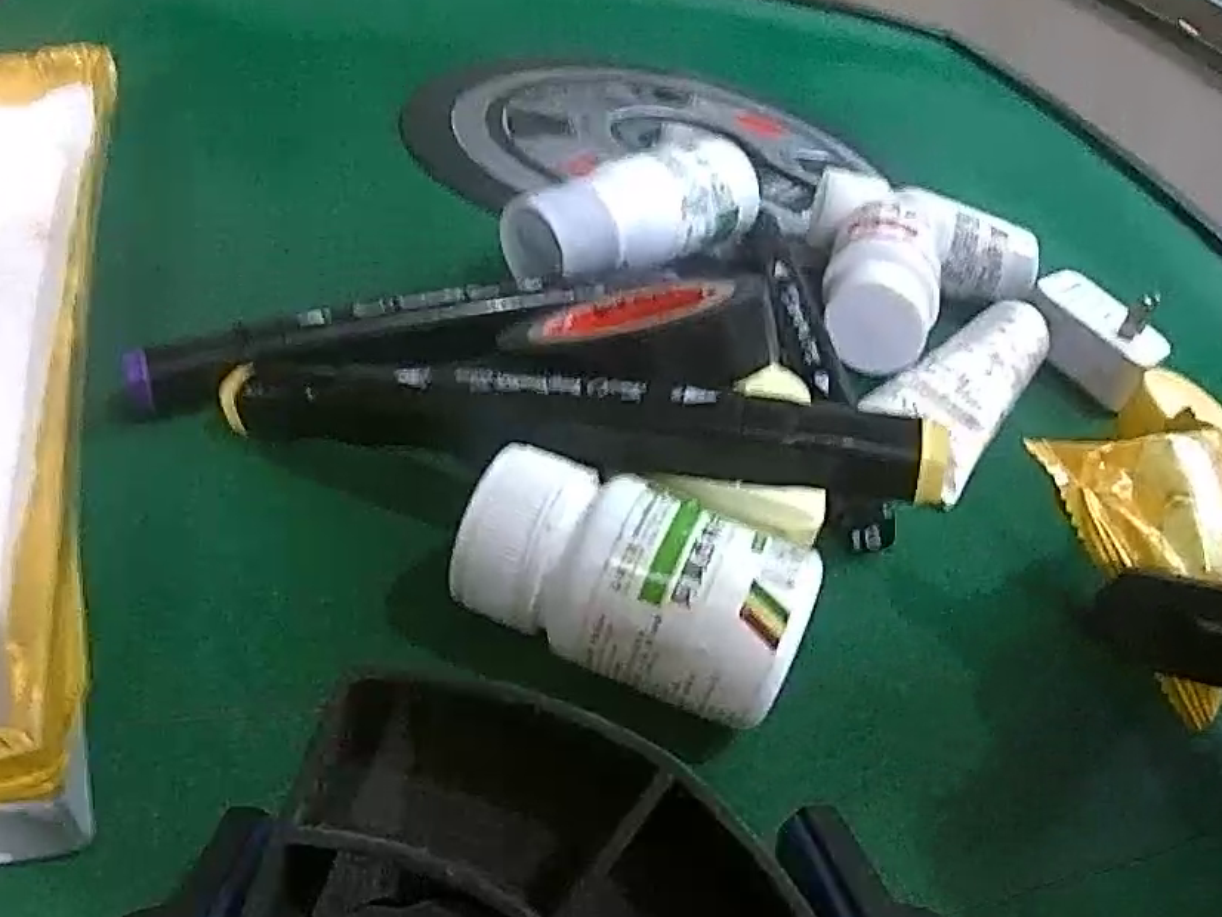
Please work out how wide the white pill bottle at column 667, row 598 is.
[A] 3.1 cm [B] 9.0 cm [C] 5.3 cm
[A] 3.1 cm
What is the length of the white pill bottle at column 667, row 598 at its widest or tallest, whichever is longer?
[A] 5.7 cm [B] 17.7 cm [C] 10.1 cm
[A] 5.7 cm
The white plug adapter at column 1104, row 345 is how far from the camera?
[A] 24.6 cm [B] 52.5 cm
[A] 24.6 cm
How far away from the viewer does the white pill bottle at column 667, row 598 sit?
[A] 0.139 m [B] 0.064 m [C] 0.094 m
[A] 0.139 m
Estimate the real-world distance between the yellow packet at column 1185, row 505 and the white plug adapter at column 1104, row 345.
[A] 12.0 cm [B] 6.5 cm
[A] 12.0 cm
